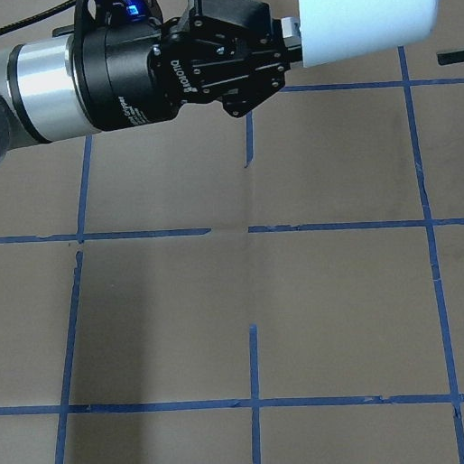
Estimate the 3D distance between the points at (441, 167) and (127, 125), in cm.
57.6
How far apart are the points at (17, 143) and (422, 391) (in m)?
0.559
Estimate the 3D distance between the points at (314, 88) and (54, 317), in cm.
51.7
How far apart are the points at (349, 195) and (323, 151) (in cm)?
8.3
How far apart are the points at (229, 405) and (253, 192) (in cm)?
30.2
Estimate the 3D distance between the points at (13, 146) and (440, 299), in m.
0.578
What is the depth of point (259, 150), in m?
0.940
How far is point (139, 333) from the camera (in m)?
0.831
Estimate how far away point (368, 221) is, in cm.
87.7
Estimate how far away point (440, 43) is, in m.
0.997
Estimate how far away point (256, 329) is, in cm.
82.5
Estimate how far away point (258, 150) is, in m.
0.940
